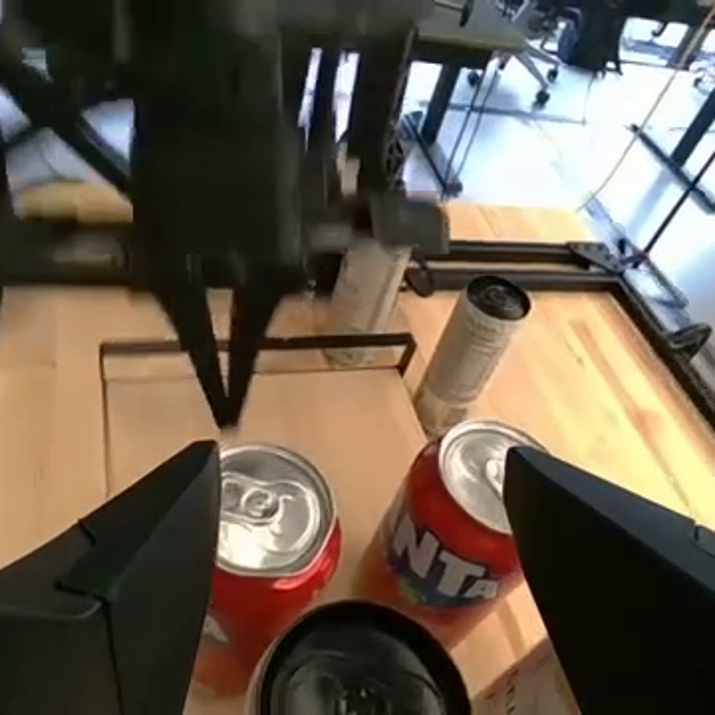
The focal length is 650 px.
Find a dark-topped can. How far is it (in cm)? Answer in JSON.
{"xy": [348, 666], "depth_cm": 16.0}
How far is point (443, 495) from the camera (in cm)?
24.8
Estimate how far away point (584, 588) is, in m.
0.082
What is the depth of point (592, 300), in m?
0.826
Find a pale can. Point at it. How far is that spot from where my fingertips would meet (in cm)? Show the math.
Where the fingertips would meet: pixel (382, 467), depth ≈ 10.9 cm
Pale can: pixel (471, 344), depth ≈ 53.4 cm
Forward = object depth − fingertip depth = 53.4 − 10.9 = 42.5 cm
Right of the fingertips ≈ 11.5 cm
Down from the fingertips ≈ -2.9 cm
Distance = √(forward² + right² + down²) = √(42.5² + 11.5² + (-2.9)²) = 44.1 cm
